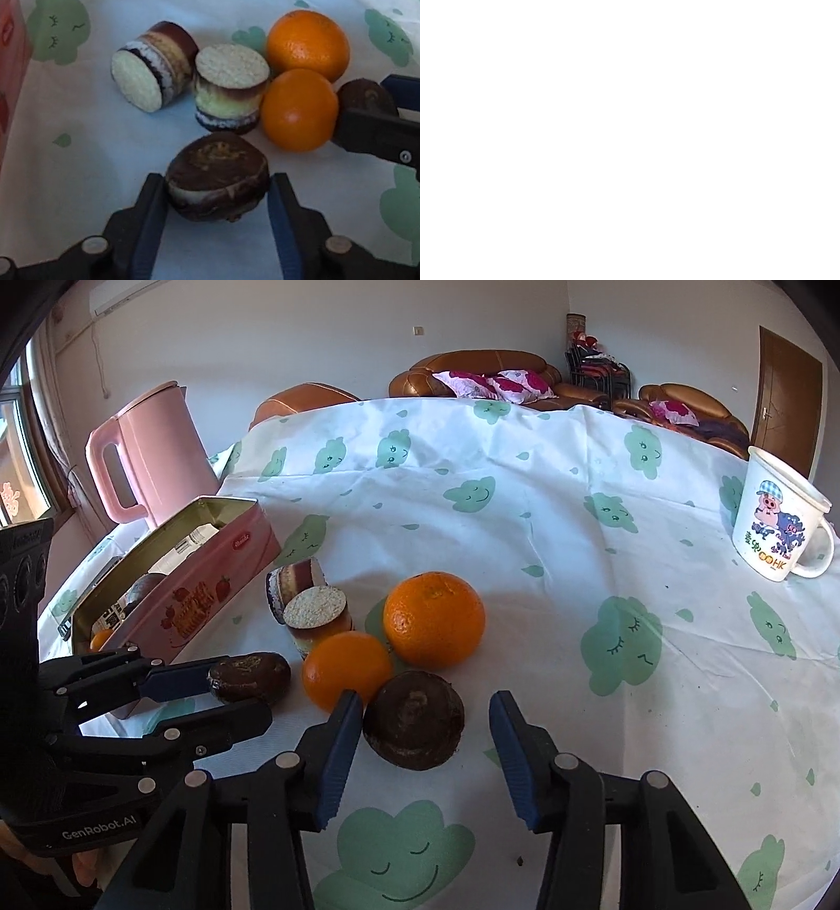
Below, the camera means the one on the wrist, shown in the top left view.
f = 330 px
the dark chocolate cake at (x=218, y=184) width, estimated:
37 millimetres.
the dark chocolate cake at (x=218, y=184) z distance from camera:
107 millimetres.
